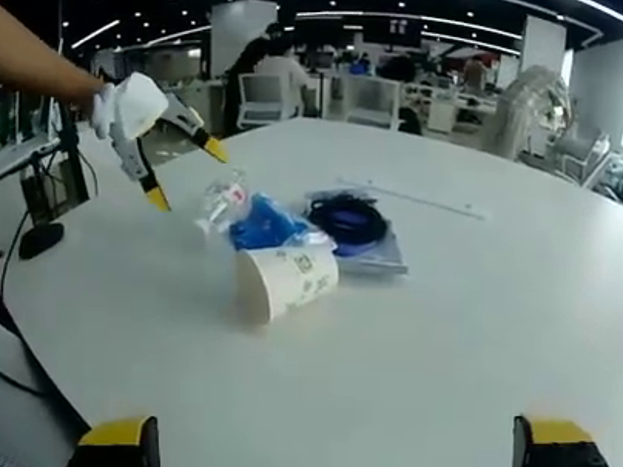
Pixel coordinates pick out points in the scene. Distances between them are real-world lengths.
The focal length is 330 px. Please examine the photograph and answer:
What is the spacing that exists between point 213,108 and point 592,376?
15.409ft

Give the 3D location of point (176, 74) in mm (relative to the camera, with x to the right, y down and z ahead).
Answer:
(-2475, -2989, 5140)

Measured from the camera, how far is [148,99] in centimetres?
30.2

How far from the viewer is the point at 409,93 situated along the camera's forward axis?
2936 mm

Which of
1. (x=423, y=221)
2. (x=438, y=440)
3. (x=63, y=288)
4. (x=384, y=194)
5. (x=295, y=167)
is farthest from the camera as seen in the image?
(x=295, y=167)

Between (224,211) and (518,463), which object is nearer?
(518,463)

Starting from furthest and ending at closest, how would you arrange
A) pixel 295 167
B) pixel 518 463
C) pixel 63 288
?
pixel 295 167 → pixel 63 288 → pixel 518 463

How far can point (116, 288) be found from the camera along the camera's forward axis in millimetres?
342

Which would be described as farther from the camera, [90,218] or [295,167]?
[295,167]

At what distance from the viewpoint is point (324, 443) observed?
0.195 meters

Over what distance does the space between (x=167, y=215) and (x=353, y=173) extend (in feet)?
1.262

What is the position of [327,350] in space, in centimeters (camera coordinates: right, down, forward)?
(1.4, 10.3, 27.3)

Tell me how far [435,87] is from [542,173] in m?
2.440

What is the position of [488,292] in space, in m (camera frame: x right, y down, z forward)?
(0.211, 0.065, 0.345)

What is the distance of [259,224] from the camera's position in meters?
0.427

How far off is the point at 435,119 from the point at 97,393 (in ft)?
17.174

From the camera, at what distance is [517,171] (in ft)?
2.751

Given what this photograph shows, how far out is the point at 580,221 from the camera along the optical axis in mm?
572

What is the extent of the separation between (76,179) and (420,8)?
626.4 centimetres

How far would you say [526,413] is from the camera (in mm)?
199

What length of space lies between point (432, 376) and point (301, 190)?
16.47 inches

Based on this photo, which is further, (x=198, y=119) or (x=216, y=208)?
(x=216, y=208)

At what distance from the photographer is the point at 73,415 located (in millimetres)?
192
